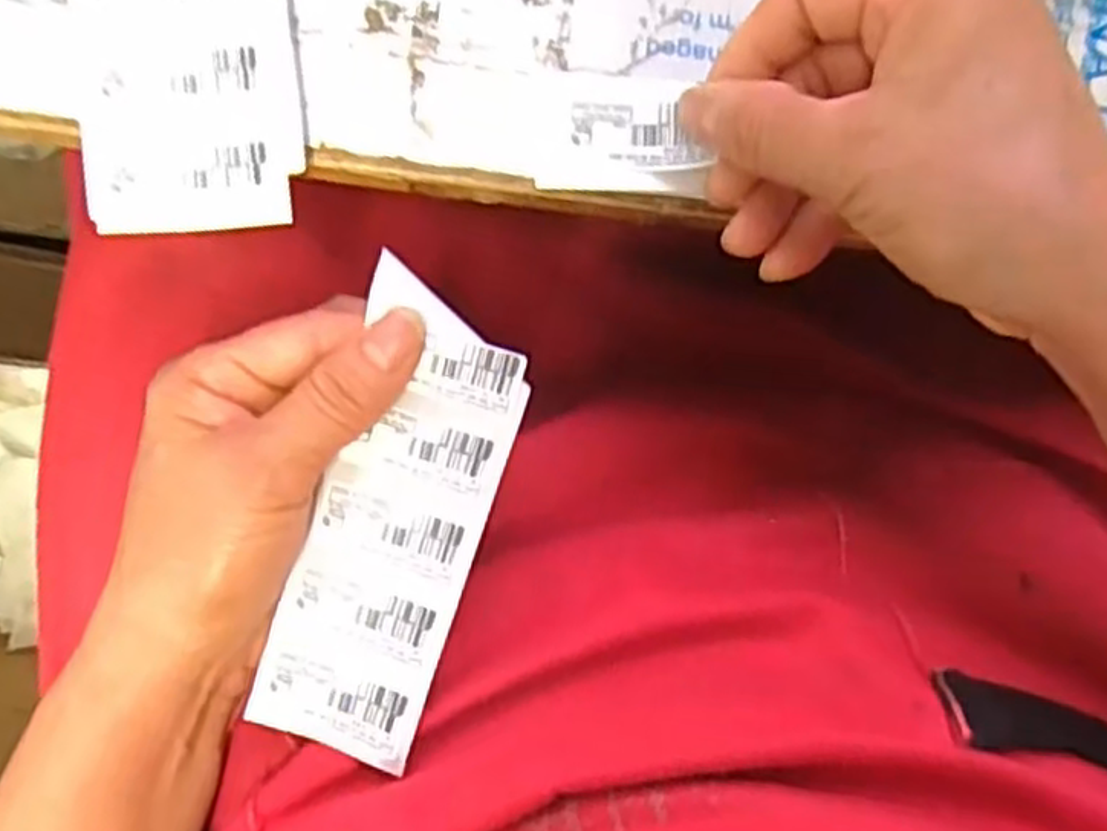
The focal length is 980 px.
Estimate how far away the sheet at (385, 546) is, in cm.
28.5
